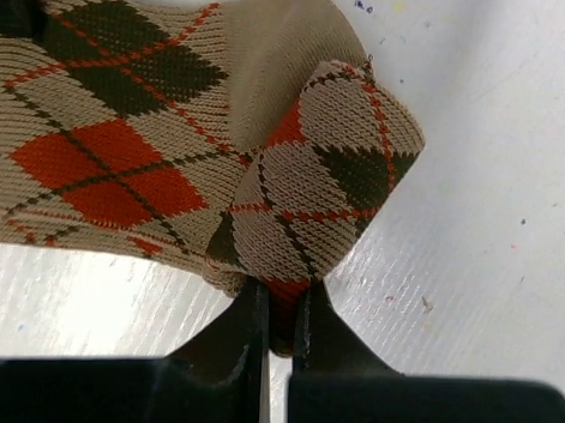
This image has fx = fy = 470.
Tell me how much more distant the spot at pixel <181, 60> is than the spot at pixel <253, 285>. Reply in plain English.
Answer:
My estimate is 2.0 cm.
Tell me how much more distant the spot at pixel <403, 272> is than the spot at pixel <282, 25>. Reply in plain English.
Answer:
My estimate is 3.6 cm.
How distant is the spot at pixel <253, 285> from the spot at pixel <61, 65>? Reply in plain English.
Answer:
Around 8.6 cm, point to point.
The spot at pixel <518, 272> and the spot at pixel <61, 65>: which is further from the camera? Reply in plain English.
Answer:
The spot at pixel <518, 272> is further.
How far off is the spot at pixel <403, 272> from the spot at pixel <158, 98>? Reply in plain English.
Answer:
~10.4 cm
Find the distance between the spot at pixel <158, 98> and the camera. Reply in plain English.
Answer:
Close to 14.5 cm.
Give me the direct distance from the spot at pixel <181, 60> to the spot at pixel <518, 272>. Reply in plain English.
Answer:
Looks like 14.3 cm.
